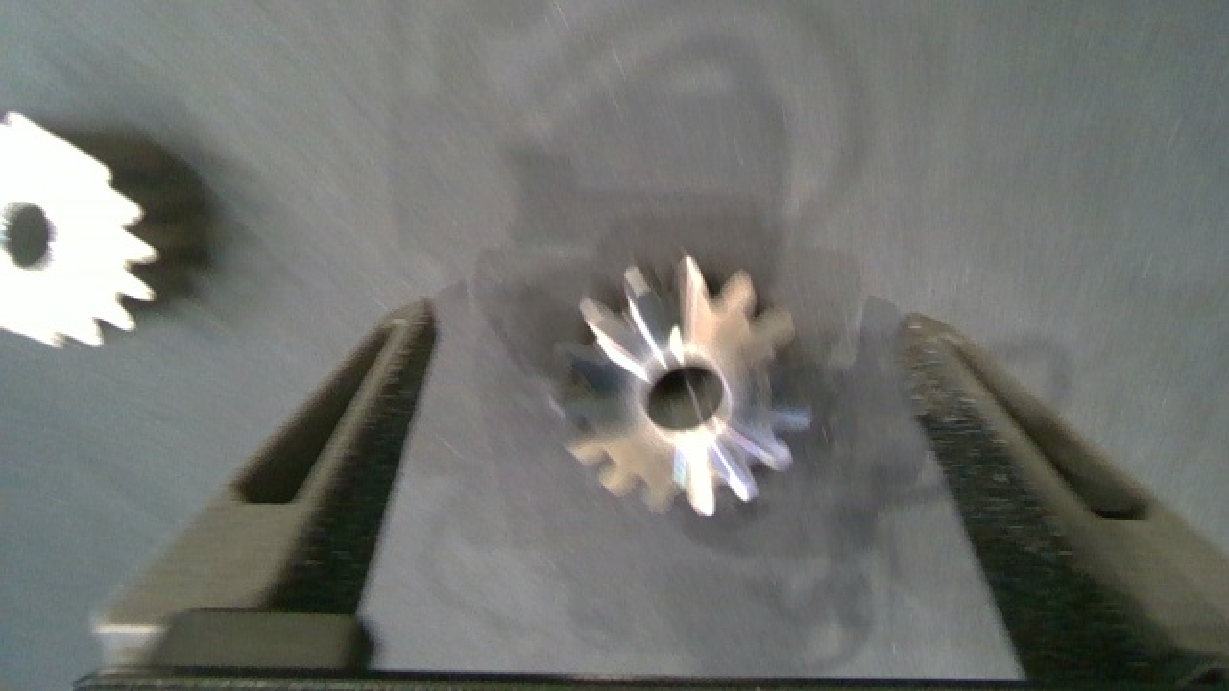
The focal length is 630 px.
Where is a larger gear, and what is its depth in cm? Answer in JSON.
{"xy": [684, 354], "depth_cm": 12.3}
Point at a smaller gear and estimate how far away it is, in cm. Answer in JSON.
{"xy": [70, 256], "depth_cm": 12.3}
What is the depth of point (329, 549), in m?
0.078
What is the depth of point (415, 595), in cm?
17.1
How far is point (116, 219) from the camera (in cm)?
12.1
